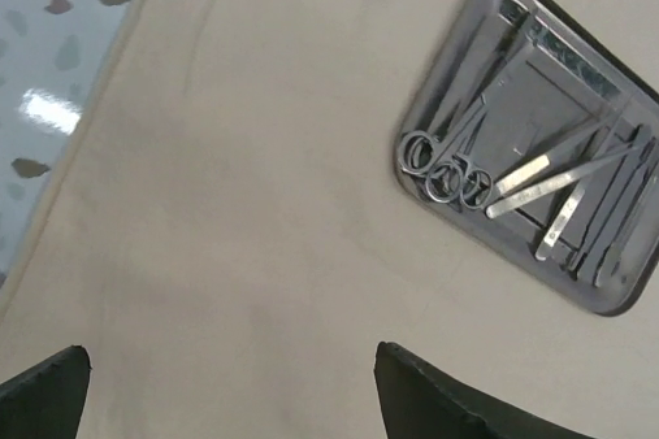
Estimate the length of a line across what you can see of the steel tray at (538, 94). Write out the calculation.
True size ≈ 17.1 cm
Opposite edges: (488, 246), (612, 55)
Size in pixels = sqrt((612 - 488)^2 + (246 - 55)^2) = 228 px
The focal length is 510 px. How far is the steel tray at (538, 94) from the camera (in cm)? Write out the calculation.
Depth = focal length * true size / size in pixels = 510 * 17.1 / 228 = 38.2 cm
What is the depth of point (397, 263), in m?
0.35
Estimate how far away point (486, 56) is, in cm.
34.2
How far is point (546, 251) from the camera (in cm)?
37.4
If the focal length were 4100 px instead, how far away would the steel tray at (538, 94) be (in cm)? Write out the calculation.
Depth = focal length * true size / size in pixels = 4100 * 17.1 / 228 = 307.5 cm
